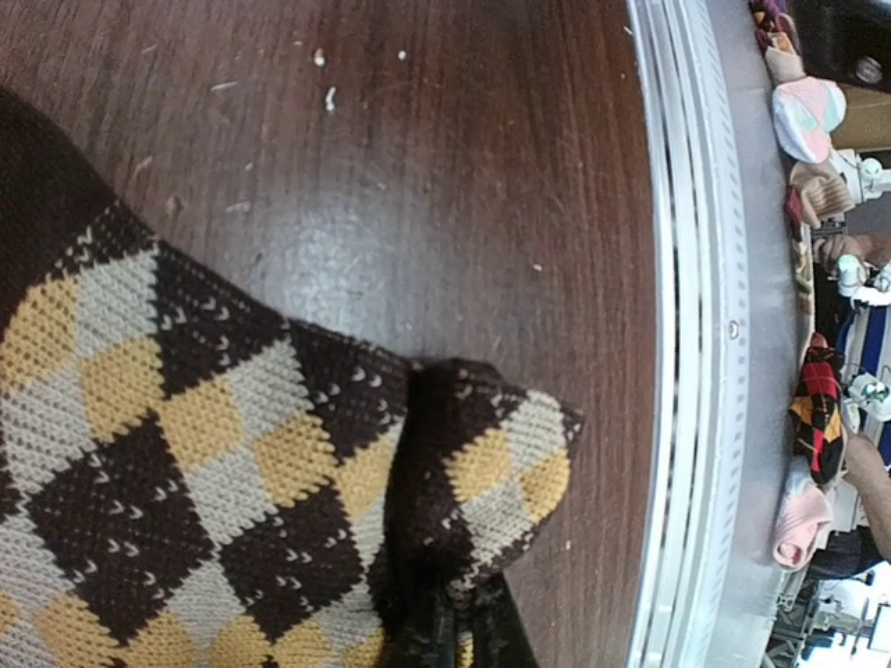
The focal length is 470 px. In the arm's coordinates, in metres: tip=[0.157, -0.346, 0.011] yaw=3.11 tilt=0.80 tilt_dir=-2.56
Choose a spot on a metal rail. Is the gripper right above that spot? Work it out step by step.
Metal rail: at (696, 348)
Spot straight below the gripper: (435, 576)
Offset right in the picture ~ 0.151 m
Offset up in the picture ~ 0.053 m
Picture right, in the arm's axes = (cos(yaw), sin(yaw)) = (cos(3.11), sin(3.11)) = (-1.000, 0.032)
Picture up, in the arm's axes = (-sin(yaw), cos(yaw)) = (-0.032, -1.000)
Move = offset right * picture right + offset up * picture up = 0.151 * (-1.000, 0.032) + 0.053 * (-0.032, -1.000) = (-0.153, -0.048) m
Goal = tip + move = (0.157, -0.346) + (-0.153, -0.048) = (0.004, -0.394) m
Distance to move = sqrt((-0.153)**2 + (-0.048)**2) = 0.160 m
Lined up (within 0.02 m)? 0.160 >= 0.02, so no
